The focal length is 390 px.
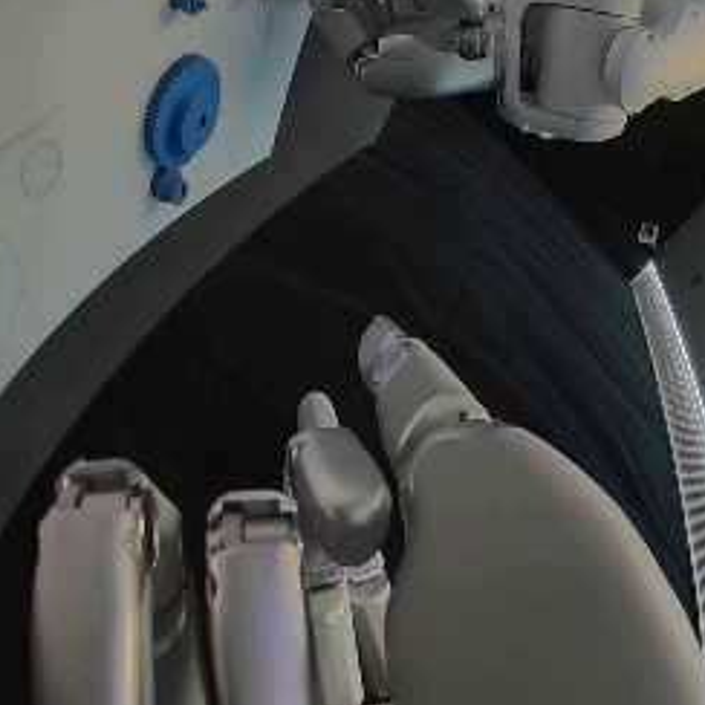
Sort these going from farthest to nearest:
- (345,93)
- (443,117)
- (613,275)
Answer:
1. (613,275)
2. (443,117)
3. (345,93)

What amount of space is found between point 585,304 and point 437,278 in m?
1.20

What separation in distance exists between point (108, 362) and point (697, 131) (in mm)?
3648

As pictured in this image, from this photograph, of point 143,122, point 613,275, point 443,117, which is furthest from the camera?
point 613,275

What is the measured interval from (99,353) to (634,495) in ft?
5.51

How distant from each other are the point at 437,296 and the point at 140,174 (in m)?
0.98

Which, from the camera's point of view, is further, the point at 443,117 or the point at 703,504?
the point at 443,117

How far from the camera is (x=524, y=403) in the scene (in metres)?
1.10

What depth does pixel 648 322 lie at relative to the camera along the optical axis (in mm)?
2449

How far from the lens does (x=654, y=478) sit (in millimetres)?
1420

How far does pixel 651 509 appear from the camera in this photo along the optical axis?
126.5cm

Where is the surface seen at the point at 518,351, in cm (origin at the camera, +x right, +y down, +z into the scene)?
(55.2, -1.9, 123.4)

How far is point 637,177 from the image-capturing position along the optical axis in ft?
8.18

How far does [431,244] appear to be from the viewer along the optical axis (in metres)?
1.26

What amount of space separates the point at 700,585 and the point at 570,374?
3.501 feet

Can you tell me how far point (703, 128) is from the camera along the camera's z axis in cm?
212.0

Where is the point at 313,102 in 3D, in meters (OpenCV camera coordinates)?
(-0.052, -0.239, 0.445)

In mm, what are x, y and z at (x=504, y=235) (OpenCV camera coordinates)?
(653, -441, 1650)

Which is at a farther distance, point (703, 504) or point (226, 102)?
point (703, 504)

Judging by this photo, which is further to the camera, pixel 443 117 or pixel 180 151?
pixel 443 117

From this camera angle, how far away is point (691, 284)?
2.12 meters

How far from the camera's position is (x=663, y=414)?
1.91 m

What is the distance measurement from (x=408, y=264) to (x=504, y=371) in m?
0.39
